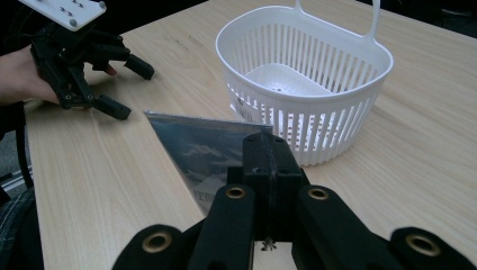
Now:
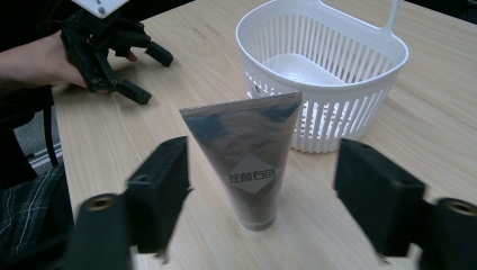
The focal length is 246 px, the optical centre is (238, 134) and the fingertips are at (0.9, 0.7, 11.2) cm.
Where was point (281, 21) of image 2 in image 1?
[263, 31]
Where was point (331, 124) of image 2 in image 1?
[318, 134]
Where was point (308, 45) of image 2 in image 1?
[292, 54]
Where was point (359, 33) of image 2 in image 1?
[342, 41]
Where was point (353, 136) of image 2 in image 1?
[342, 147]
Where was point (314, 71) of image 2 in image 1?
[299, 81]
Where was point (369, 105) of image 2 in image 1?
[356, 114]
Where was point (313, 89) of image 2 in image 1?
[297, 100]
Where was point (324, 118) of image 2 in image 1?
[311, 129]
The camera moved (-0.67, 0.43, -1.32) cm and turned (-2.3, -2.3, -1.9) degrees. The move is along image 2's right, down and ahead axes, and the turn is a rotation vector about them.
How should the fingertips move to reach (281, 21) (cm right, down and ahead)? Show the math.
Same point in image 1: (263, 31)
Lens distortion: small
Corrected for the turn = (263, 31) rotated by (2.3, 2.3, 1.9) degrees = (277, 20)
Parallax in x = 277 - 281 = -4 px, too small to triangulate
Depth ~ 29.2 cm
Right of the camera = (x - centre x) * depth / focal length = (281 - 238) * 29.2 / 246 = 5.1 cm
Down from the camera = (y - centre y) * depth / focal length = (21 - 134) * 29.2 / 246 = -13.4 cm
From the fingertips = (right, down, depth) - fingertips = (5.1, -13.4, 29.2) - (0.9, 0.7, 11.2) = (4.2, -14.1, 18.0) cm
If I closed now, would that point be between the fingertips? no
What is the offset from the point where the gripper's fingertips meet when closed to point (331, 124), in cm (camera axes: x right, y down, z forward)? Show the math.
Same point in image 1: (318, 134)
Lens distortion: small
Corrected for the turn = (318, 134) rotated by (2.3, 2.3, 1.9) degrees = (329, 127)
Parallax in y = 127 - 124 = 3 px, too small to triangulate
Depth ~ 22.0 cm
Right of the camera = (x - centre x) * depth / focal length = (331 - 238) * 22.0 / 246 = 8.3 cm
Down from the camera = (y - centre y) * depth / focal length = (124 - 134) * 22.0 / 246 = -0.9 cm
From the fingertips = (right, down, depth) - fingertips = (8.3, -0.9, 22.0) - (0.9, 0.7, 11.2) = (7.4, -1.6, 10.8) cm
If I closed now, would that point be between the fingertips? no
